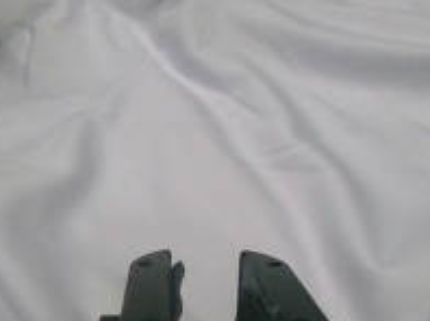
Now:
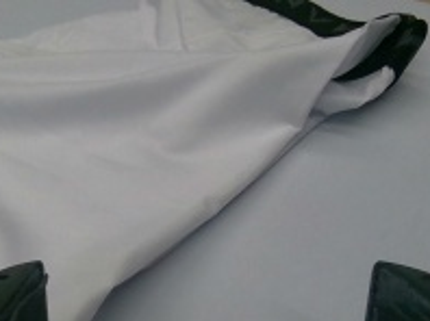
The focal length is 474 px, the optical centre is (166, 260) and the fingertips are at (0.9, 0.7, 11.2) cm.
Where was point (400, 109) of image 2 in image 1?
out of view
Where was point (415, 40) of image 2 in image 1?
out of view
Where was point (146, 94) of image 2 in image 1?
out of view
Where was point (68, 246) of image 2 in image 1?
[407, 206]
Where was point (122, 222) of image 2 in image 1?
out of view
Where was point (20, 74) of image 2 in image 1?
[352, 23]
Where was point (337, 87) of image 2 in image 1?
out of view
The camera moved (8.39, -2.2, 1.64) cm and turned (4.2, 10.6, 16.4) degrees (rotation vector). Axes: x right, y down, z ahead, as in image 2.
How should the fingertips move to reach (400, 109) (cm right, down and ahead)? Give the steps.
Match in image 1: out of view, so can't triangulate
Depth by eye ≈ 23.9 cm
Right of the camera = (x − centre x) × depth ÷ focal length = (400 − 166) × 23.9 ÷ 474 = 11.8 cm
Down from the camera = (y − centre y) × depth ÷ focal length = (109 − 260) × 23.9 ÷ 474 = -7.6 cm
Offset = (right, down, depth) − fingertips = (11.8, -7.6, 23.9) − (0.9, 0.7, 11.2) = (10.9, -8.3, 12.7) cm
Would closing now pinch that exact spot? no
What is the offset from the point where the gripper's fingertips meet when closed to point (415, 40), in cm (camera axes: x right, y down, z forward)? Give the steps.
Match in image 1: out of view, so can't triangulate
Depth by eye ≈ 22.1 cm
Right of the camera ≈ 11.8 cm
Down from the camera ≈ -10.4 cm
Offset = (right, down, depth) − fingertips = (11.8, -10.4, 22.1) − (0.9, 0.7, 11.2) = (10.9, -11.1, 10.9) cm
Would closing now pinch that exact spot? no
